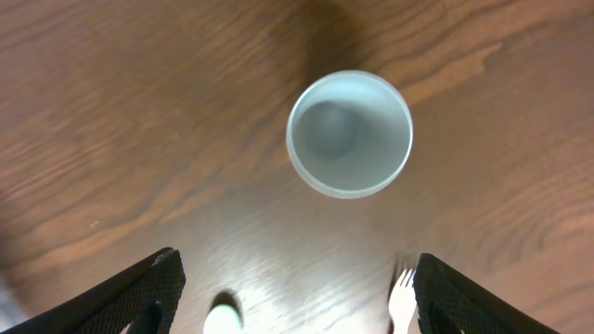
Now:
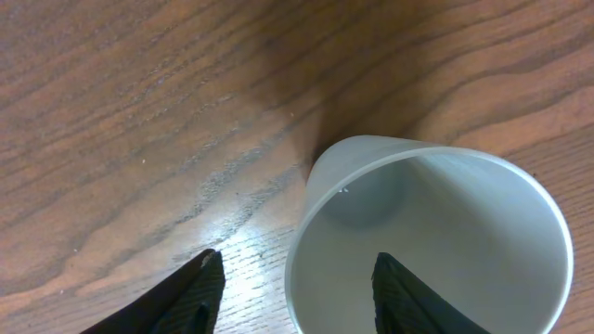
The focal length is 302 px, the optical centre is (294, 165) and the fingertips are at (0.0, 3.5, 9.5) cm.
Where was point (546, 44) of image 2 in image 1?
[422, 41]
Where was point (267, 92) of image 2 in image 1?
[272, 80]
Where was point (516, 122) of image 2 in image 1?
[417, 85]
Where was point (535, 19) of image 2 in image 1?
[414, 28]
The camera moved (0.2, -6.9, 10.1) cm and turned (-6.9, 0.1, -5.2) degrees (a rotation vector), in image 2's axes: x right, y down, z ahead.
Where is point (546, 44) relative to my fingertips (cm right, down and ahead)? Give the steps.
Match in image 1: (422, 41)
Lens distortion: small
With the camera's turn undone = (422, 41) rotated by (6.9, -0.1, 5.2) degrees = (442, 9)
Parallax in x = 442 - 546 = -104 px
Pixels from centre = 442 - 294 = 148 px
Depth = (focal length × move right - pixels from centre × move ahead) / parallax = (302 × 0.2 - 148 × 10.1) / (-104) = (60.4 - 1494.8) / (-104) = -1434.4 / (-104) = 13.8 cm
Right of the camera ≈ 11.7 cm
Down from the camera ≈ -5.6 cm
Offset = (right, down, depth) - fingertips = (11.7, -5.6, 13.8) - (0.0, 3.5, 9.5) = (11.7, -9.1, 4.3) cm
Would the fingertips close on that exact spot? no
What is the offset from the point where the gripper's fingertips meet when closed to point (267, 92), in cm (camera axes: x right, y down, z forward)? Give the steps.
Match in image 1: (272, 80)
Lens distortion: small
With the camera's turn undone = (272, 80) rotated by (6.9, -0.1, 5.2) degrees = (280, 37)
Parallax in y = 37 - 92 = -55 px
Pixels from centre = 37 - 165 = -128 px
Depth = (focal length × move down - pixels from centre × move ahead) / parallax = (302 × (-6.9) - (-128) × 10.1) / (-55) = (-2083.8 - (-1292.8)) / (-55) = -791 / (-55) = 14.4 cm
Right of the camera = (x - centre x) × depth / focal length = (267 - 294) × 14.4 / 302 = -1.3 cm
Down from the camera = (y - centre y) × depth / focal length = (92 - 165) × 14.4 / 302 = -3.5 cm
Offset = (right, down, depth) - fingertips = (-1.3, -3.5, 14.4) - (0.0, 3.5, 9.5) = (-1.3, -7.0, 4.9) cm
Would the fingertips close on that exact spot? no
